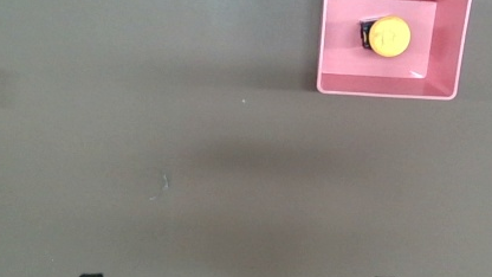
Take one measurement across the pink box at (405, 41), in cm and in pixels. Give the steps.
Actual span ≈ 14.9 cm
Edge pixels: (322, 36), (463, 46)
Span in pixels = √((463 − 322)² + (46 − 36)²) = 141 px
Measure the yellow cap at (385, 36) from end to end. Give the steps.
Actual span ≈ 3.9 cm
Edge pixels: (368, 36), (409, 36)
Span in pixels = 409 − 368 = 41 px
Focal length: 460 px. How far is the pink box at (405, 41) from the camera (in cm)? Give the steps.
Depth = focal length × actual span ÷ span in pixels = 460 × 14.9 ÷ 141 = 48.6 cm
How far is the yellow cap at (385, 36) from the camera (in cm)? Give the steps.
Depth = focal length × actual span ÷ span in pixels = 460 × 3.9 ÷ 41 = 43.8 cm
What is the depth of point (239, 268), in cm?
59.5
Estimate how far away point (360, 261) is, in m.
0.597
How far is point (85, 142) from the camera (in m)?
0.545
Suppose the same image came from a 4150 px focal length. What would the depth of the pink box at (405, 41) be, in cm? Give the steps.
Depth = focal length × actual span ÷ span in pixels = 4150 × 14.9 ÷ 141 = 438.5 cm
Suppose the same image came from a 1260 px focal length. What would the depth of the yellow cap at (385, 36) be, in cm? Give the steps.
Depth = focal length × actual span ÷ span in pixels = 1260 × 3.9 ÷ 41 = 119.9 cm
